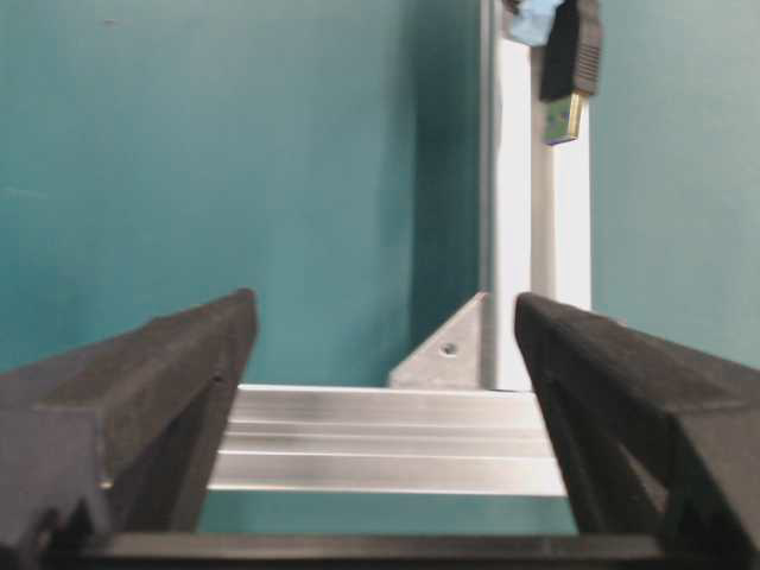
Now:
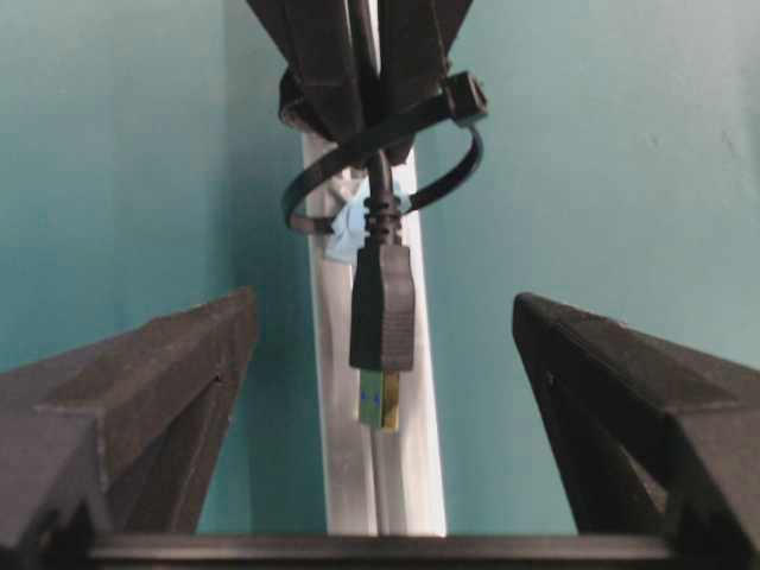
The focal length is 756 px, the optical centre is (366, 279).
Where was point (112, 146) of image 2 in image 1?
out of view
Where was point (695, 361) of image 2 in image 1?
on the gripper
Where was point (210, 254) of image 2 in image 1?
[393, 44]
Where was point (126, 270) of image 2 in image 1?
[323, 48]
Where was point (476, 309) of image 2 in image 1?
[607, 118]
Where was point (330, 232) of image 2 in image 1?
[515, 9]
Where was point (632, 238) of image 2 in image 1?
[741, 78]
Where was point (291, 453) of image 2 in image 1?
[447, 210]
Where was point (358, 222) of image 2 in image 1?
[539, 2]
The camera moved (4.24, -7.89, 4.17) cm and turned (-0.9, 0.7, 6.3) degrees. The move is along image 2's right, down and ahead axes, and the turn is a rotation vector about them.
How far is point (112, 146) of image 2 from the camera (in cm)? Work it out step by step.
Match in image 1: out of view, so can't triangulate
Depth: about 22.3 cm
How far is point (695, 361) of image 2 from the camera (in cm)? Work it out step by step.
Match in image 1: it moves with the camera, so can't triangulate
Depth: about 9.9 cm
